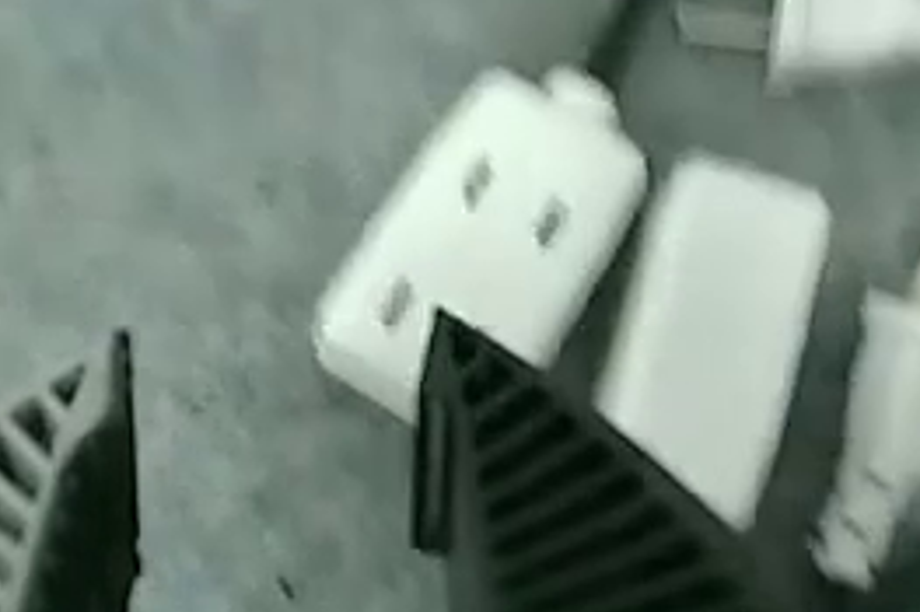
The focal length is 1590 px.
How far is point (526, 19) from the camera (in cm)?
22.9
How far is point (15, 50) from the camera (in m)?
0.23
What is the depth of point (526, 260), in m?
0.20
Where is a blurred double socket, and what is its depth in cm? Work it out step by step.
Pixel: (484, 236)
Endpoints: (383, 407), (599, 84)
Apparent size = √((599 - 383)² + (407 - 84)²) = 389 px
True size ≈ 5.2 cm
Depth = focal length × true size / apparent size = 1590 × 5.2 / 389 = 21.3 cm
